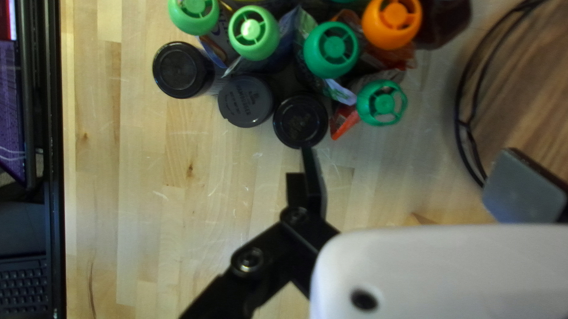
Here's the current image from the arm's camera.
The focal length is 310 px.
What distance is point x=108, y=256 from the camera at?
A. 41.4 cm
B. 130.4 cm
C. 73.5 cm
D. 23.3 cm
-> A
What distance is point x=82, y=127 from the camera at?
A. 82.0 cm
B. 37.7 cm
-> B
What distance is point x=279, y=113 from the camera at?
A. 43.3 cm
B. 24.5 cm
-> B
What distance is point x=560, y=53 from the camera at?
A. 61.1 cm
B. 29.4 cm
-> B
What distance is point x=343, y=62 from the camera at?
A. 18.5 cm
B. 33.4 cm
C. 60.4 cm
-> A
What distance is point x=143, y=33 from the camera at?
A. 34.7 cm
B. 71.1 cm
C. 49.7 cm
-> A
